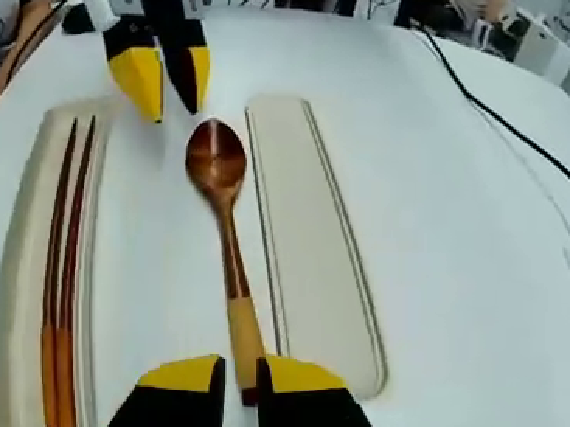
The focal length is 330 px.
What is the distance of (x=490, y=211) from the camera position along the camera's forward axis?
0.246m

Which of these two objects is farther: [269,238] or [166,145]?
[166,145]

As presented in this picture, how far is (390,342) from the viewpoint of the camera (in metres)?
0.167

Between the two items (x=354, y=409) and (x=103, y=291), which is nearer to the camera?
(x=354, y=409)

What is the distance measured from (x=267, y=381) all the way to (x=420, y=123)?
289 mm

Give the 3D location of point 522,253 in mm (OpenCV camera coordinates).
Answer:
(205, 35, 225)

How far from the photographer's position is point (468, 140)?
30.5 cm

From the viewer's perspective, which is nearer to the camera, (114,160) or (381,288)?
(381,288)

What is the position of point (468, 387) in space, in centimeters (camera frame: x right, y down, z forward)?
(11.4, 10.3, 15.5)

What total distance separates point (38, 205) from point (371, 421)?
241 mm

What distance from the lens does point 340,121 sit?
276 millimetres

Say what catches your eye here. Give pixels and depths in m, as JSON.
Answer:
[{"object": "wooden spoon", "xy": [216, 160], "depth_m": 0.207}, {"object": "empty tray", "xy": [316, 244], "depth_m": 0.197}, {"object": "table", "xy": [479, 305], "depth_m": 0.190}]

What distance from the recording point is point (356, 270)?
0.190 metres

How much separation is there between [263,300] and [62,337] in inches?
4.29

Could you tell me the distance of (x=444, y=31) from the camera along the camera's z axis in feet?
5.707

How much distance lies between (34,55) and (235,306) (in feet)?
1.331

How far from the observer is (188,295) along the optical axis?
0.164m

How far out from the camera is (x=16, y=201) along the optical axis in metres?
0.172
